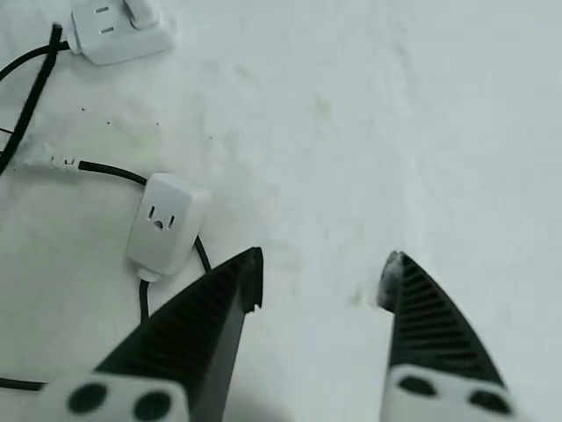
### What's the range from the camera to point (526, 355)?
Approximately 209 millimeters

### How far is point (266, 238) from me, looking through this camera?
Approximately 218 millimeters

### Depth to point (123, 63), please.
Approximately 227 millimeters

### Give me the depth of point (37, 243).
Approximately 223 millimeters

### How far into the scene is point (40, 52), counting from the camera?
Approximately 226 millimeters

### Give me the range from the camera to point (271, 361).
Approximately 214 millimeters

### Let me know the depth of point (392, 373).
Approximately 79 millimeters

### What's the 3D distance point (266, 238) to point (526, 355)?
Approximately 151 millimeters

